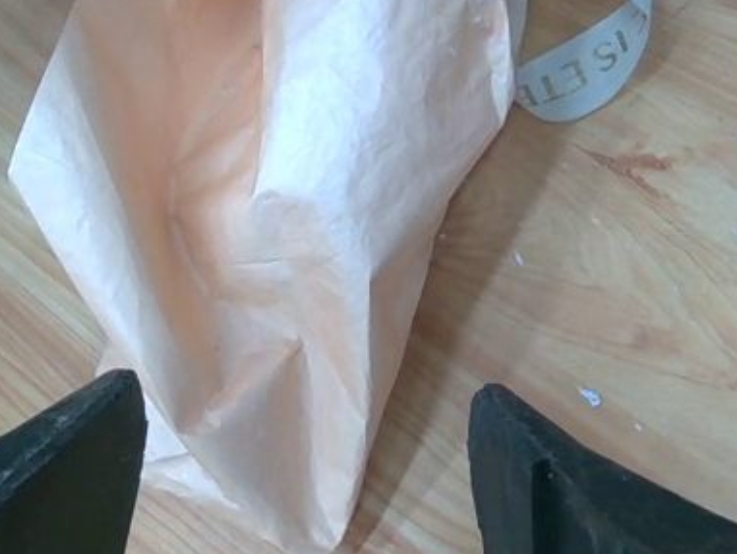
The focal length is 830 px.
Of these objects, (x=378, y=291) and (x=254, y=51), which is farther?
(x=254, y=51)

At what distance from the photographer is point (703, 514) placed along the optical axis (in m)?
0.087

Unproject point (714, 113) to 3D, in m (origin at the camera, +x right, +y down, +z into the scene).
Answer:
(0.103, -0.049, 0.252)

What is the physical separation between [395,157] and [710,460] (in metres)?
0.122

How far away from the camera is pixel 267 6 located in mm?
222

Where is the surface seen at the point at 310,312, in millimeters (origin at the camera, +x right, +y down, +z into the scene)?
(-16, 10, 231)

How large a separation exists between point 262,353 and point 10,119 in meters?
0.161

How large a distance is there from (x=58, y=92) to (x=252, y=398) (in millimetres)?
95

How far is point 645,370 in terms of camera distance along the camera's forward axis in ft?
0.798

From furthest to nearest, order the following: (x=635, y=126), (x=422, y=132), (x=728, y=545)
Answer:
(x=635, y=126) > (x=422, y=132) > (x=728, y=545)

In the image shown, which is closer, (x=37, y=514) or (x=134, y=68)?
(x=37, y=514)

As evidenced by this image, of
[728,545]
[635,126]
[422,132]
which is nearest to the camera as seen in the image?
[728,545]

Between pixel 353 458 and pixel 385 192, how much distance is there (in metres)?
0.076

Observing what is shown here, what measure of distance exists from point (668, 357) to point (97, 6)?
7.22 inches

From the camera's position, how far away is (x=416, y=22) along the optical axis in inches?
8.27

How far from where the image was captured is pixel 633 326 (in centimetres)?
24.6

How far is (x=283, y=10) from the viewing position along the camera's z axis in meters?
0.218

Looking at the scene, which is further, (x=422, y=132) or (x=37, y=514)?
(x=422, y=132)

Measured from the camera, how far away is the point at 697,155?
25.1 cm

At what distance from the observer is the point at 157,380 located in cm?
21.7

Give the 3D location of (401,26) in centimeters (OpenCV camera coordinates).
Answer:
(0.8, -6.2, 20.8)

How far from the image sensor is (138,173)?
22.0 cm

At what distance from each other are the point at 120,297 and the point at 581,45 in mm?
161
